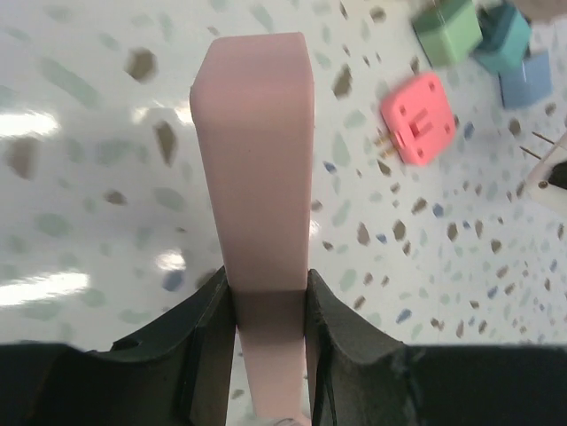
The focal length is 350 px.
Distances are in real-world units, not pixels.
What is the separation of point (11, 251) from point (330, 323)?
19.5 centimetres

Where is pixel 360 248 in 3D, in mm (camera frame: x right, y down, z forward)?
(61, 28, 296)

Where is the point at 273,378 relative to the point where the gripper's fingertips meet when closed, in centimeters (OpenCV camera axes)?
(0.1, 5.0, 0.9)

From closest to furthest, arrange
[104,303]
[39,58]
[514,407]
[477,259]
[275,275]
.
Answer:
[514,407], [275,275], [39,58], [104,303], [477,259]

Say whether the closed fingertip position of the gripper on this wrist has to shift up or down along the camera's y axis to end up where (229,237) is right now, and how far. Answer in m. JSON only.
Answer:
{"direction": "up", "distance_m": 0.018}

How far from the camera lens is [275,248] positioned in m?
0.101

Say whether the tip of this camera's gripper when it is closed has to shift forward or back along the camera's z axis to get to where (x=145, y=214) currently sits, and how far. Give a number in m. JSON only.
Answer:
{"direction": "forward", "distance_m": 0.068}

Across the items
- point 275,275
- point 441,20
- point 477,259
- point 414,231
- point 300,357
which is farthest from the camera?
point 477,259

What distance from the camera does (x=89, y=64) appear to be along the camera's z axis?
7.43 inches

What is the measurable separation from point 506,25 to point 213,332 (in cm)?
34.3

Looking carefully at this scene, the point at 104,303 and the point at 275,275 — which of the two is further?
the point at 104,303

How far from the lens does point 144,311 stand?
8.94 inches

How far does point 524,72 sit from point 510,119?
56 millimetres

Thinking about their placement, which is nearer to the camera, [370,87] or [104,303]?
[104,303]

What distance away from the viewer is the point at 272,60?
0.259 ft

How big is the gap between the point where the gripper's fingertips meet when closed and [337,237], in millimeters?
144

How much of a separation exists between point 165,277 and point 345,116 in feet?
0.577

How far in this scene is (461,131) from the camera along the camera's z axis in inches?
12.72

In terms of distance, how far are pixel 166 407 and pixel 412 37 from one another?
0.308m

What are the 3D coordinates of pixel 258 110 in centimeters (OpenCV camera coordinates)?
(-0.7, -2.2, 7.3)

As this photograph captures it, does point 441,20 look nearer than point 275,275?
No

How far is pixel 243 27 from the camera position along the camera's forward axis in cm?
22.0

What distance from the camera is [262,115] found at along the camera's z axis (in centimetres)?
7.4

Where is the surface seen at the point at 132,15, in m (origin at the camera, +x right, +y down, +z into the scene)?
(-0.089, -0.113, 0.193)

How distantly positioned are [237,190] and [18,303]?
18.8 cm

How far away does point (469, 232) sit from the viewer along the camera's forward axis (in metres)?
0.356

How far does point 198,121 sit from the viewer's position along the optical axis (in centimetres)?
7.5
